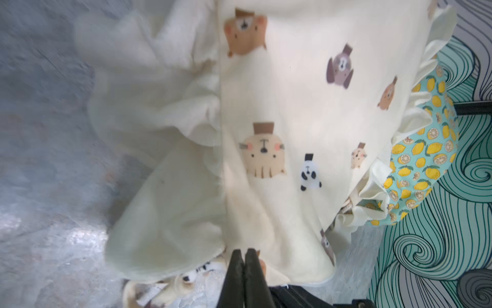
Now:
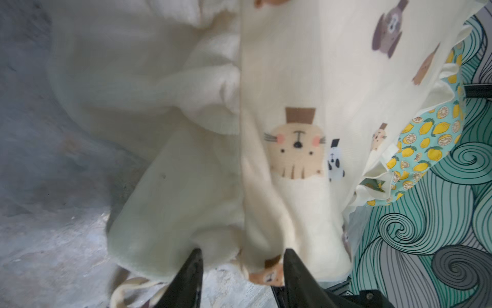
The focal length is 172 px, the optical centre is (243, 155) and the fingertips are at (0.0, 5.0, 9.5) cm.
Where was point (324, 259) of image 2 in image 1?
[304, 256]
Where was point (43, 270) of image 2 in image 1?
[83, 273]
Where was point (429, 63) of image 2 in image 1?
[392, 91]
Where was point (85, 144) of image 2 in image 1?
[120, 175]
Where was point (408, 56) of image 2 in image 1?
[364, 87]
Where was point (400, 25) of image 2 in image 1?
[350, 65]
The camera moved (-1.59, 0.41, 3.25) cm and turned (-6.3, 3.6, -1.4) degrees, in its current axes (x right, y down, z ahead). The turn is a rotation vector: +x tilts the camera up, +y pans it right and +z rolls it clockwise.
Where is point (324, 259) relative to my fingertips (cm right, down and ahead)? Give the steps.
Same point in image 1: (304, 256)
Lens distortion: small
Without the rotation = (304, 256) rotated by (6.3, -3.6, 1.4) degrees = (287, 232)
Disparity in x = 287 - 324 = -37 px
Pixels from centre = 287 - 243 = 44 px
Depth = (focal length * move right - pixels from centre * move ahead) / disparity = (172 * (-1.59) - 44 * 3.25) / (-37) = (-273.48 - 143) / (-37) = -416.48 / (-37) = 11.3 cm
Right of the camera: about 5.3 cm
Down from the camera: about 6.4 cm
Offset = (right, down, depth) - fingertips = (5.3, 6.4, 11.3) - (0.0, 5.0, 9.5) = (5.3, 1.4, 1.8) cm
Would the fingertips close on that exact spot? no
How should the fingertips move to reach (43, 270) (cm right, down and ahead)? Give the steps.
Same point in image 1: (83, 273)
Lens distortion: small
Without the rotation = (83, 273) rotated by (6.3, -3.6, 1.4) degrees = (71, 249)
Disparity in x = 71 - 43 = 28 px
Pixels from centre = 71 - 243 = -172 px
Depth = (focal length * move right - pixels from centre * move ahead) / disparity = (172 * (-1.59) - (-172) * 3.25) / 28 = (-273.48 - (-559)) / 28 = 285.52 / 28 = 10.2 cm
Right of the camera: about -11.9 cm
Down from the camera: about 6.4 cm
Offset = (right, down, depth) - fingertips = (-11.9, 6.4, 10.2) - (0.0, 5.0, 9.5) = (-11.9, 1.4, 0.7) cm
Would the fingertips close on that exact spot? no
